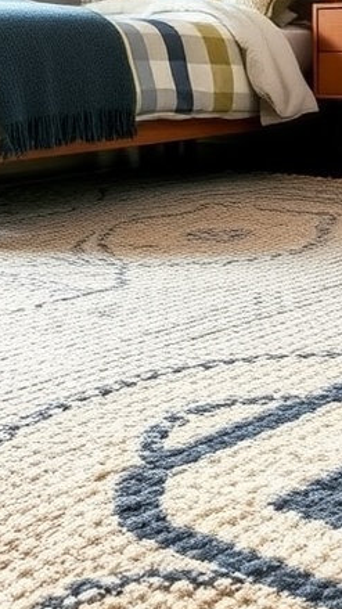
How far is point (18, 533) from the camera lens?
1036mm

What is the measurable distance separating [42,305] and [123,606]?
1.06m

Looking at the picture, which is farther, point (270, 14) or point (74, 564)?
point (270, 14)

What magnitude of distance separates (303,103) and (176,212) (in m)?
0.85

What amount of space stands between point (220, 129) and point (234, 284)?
1.41 m

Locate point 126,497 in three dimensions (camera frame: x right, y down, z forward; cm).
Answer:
(-4, 18, 111)

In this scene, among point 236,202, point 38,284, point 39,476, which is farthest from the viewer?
point 236,202

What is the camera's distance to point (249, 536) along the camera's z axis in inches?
40.9

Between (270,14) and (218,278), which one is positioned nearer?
(218,278)

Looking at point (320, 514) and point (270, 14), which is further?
point (270, 14)

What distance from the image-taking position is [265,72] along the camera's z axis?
11.1 feet

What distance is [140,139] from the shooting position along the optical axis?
3068 mm

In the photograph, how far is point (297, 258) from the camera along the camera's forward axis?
2.30m

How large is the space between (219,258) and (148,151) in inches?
82.4

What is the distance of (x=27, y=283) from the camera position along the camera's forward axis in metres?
2.11

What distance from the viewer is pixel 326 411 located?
137 cm

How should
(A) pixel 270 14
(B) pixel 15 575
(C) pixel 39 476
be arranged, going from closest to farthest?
(B) pixel 15 575 → (C) pixel 39 476 → (A) pixel 270 14

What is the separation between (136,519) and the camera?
107cm

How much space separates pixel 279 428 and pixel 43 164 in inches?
108

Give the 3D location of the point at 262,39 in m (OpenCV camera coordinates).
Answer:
(0.28, -0.81, 3.45)

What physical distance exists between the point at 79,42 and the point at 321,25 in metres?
1.19

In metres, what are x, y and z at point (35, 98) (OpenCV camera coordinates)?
(-0.32, -0.49, 2.64)

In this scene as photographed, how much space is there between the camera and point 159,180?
3.51 m
